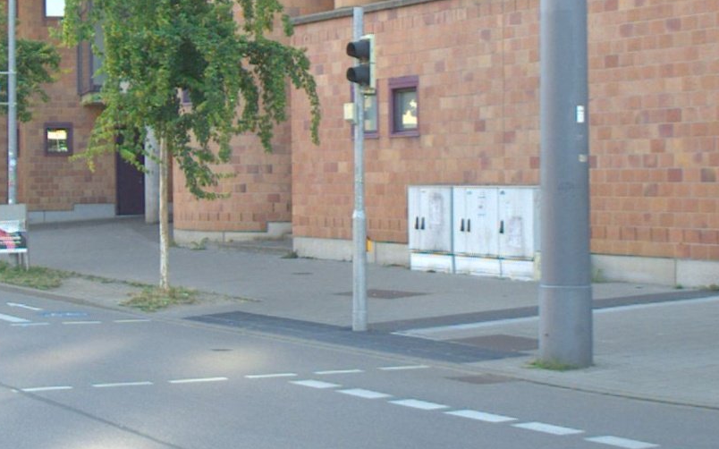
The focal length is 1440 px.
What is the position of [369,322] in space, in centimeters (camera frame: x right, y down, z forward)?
(11, 107, 1666)

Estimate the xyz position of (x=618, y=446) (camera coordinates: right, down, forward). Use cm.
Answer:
(165, 136, 948)

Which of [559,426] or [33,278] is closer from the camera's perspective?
[559,426]

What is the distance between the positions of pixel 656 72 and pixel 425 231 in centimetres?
535

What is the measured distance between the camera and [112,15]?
19.7 metres

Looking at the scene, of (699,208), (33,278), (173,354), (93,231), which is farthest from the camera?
(93,231)

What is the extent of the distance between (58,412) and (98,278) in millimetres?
16592

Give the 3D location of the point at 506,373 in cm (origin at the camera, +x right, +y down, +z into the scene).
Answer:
(133, 130, 1345)

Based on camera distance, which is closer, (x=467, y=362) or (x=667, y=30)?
(x=467, y=362)

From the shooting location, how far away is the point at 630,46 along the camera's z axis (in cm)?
2122

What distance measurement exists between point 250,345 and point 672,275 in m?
7.00

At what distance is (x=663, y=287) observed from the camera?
2094 centimetres

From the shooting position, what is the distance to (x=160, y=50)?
19346mm

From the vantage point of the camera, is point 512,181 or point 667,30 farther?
point 512,181

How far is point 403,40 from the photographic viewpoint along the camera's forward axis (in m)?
25.7

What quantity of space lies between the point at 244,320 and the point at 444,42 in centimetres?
758

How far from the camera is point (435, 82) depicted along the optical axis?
24.9 meters

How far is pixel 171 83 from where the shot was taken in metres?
19.9

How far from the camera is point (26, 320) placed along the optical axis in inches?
780

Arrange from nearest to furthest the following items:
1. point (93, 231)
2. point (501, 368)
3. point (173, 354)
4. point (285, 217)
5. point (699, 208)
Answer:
1. point (501, 368)
2. point (173, 354)
3. point (699, 208)
4. point (285, 217)
5. point (93, 231)

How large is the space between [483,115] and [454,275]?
2538 mm

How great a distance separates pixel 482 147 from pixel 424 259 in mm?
2141

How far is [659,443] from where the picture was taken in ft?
32.1
